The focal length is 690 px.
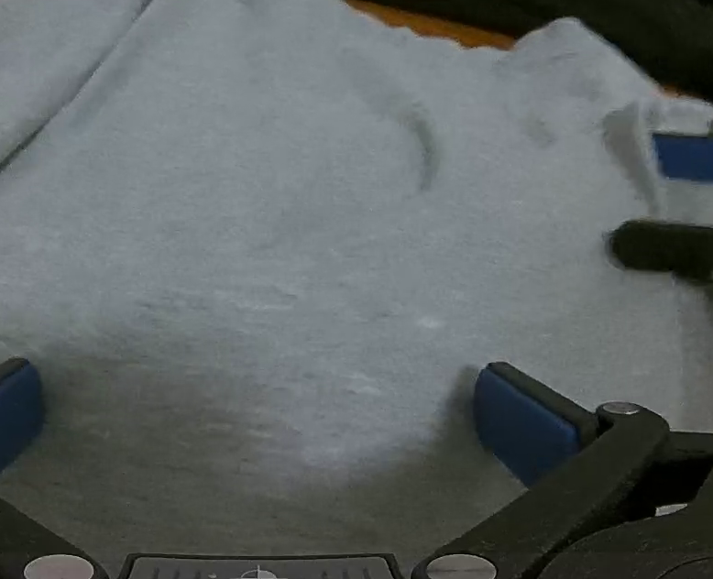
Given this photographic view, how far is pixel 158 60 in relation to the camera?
0.26 metres

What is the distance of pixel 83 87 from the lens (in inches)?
9.41

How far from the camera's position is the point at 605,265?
219mm

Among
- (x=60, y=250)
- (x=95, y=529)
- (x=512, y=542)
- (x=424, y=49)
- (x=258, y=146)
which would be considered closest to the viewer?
(x=512, y=542)

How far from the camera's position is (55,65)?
0.25 meters

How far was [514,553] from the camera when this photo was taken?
7.0cm

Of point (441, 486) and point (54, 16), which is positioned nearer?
point (441, 486)

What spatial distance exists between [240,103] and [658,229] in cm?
15.7

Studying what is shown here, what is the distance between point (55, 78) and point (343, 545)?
205 millimetres

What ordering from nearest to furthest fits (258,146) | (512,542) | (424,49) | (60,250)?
(512,542) → (60,250) → (258,146) → (424,49)

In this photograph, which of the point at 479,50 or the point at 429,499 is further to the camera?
the point at 479,50

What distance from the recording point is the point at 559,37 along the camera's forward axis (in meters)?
0.33

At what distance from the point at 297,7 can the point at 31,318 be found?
0.22 metres

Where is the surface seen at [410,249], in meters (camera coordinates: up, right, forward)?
(0.012, 0.016, 0.205)

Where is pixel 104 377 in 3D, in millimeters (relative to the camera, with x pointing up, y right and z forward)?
(-22, -58, 151)

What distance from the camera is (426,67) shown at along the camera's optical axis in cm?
30.0

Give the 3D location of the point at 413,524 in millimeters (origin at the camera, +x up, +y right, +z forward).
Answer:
(-51, 13, 143)

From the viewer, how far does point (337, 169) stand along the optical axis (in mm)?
228

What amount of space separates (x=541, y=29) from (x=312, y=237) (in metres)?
0.22

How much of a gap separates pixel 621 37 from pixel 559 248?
21.7 cm

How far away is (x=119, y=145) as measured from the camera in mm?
216

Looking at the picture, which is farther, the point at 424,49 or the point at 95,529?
the point at 424,49

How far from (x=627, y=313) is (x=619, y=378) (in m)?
0.03
